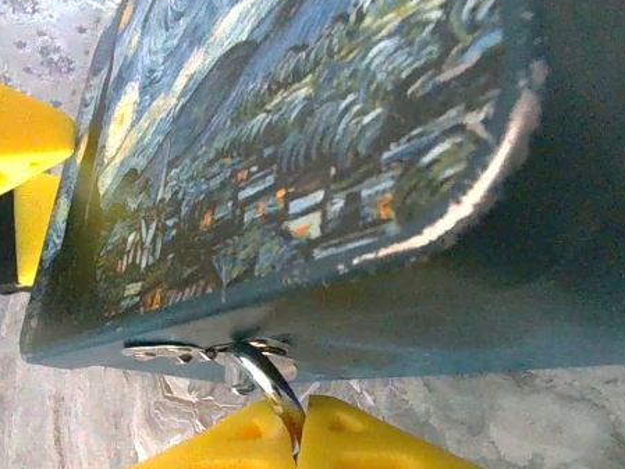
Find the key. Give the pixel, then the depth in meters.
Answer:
(284, 414), 0.085 meters

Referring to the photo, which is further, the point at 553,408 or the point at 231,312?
the point at 553,408

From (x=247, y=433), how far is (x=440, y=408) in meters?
0.064

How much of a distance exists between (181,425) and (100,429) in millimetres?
94

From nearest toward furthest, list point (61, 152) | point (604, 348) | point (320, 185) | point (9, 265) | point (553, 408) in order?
point (320, 185), point (604, 348), point (553, 408), point (61, 152), point (9, 265)

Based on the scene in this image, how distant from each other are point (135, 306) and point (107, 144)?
0.068 meters

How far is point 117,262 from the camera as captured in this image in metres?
0.111

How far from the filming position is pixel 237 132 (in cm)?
8.3

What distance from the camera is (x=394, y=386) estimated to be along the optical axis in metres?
0.143

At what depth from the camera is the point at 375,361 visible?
0.111m

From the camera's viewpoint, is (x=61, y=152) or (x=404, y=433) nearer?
(x=404, y=433)

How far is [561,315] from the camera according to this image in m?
0.069

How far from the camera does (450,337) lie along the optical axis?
0.274 feet

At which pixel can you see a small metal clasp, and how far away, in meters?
(191, 347), 0.100 meters

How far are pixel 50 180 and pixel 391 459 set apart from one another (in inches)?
9.36

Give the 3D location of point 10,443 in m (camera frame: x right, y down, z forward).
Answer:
(-0.248, 0.172, 0.436)

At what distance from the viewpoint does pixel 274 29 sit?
8.3 cm

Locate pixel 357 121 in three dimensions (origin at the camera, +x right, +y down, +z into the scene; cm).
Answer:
(0.5, -1.3, 6.0)

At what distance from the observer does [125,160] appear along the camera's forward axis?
0.127 m
